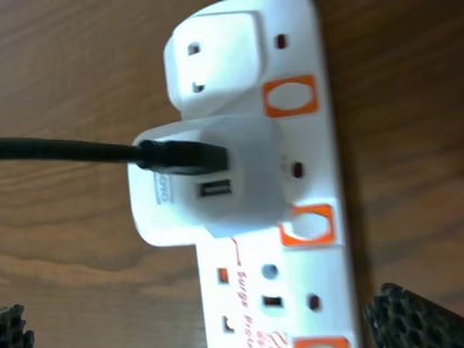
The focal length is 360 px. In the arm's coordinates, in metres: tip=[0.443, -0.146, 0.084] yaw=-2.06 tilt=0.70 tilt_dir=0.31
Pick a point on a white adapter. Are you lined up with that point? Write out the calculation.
White adapter: pixel (260, 220)
Spot straight below the gripper: (265, 284)
Error right in the picture ≈ 0.007 m
Error up in the picture ≈ 0.027 m
Picture right, in the arm's axes = (cos(yaw), sin(yaw)) = (cos(-2.06), sin(-2.06)) = (-0.470, -0.883)
Picture up, in the arm's axes = (-sin(yaw), cos(yaw)) = (0.883, -0.470)
Move = error right × picture right + error up × picture up = 0.007 × (-0.470, -0.883) + 0.027 × (0.883, -0.470) = (0.021, -0.019) m
New position = tip + move = (0.443, -0.146) + (0.021, -0.019) = (0.464, -0.165) m
Distance to move = √(0.021² + (-0.019)²) = 0.028 m
Lined up (within 0.02 m)? 0.028 ≥ 0.02, so no
